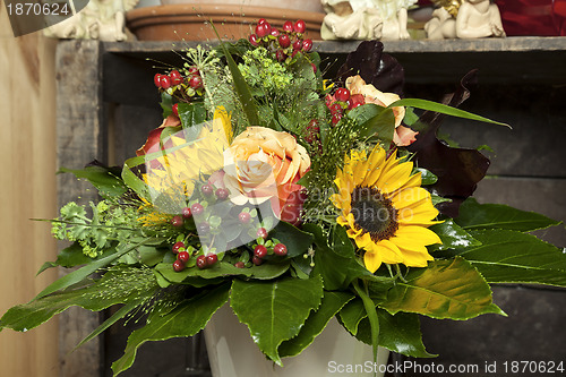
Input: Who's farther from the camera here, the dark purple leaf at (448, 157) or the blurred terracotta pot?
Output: Farther: the blurred terracotta pot
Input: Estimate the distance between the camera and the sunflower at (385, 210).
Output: It's roughly 0.757 m from the lens.
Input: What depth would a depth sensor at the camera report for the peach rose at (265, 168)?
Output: 0.706 m from the camera.
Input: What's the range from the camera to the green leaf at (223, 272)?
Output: 0.707 m from the camera.
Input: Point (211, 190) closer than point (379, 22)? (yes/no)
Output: Yes.
